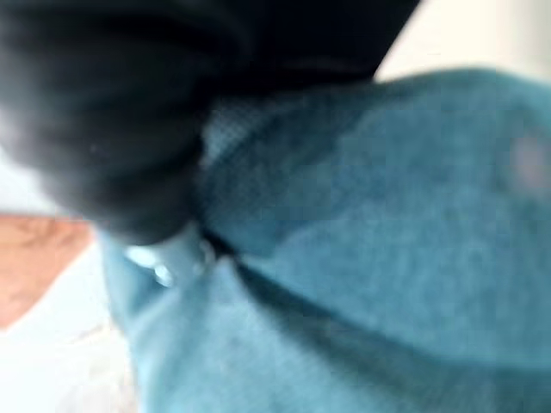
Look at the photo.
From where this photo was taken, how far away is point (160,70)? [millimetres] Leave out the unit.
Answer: 51
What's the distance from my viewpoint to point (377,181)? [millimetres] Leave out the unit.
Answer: 101
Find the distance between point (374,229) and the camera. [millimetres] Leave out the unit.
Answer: 95
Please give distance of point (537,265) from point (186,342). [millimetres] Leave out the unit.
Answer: 126
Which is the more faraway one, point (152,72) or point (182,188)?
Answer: point (182,188)
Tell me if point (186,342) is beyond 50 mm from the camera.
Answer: yes
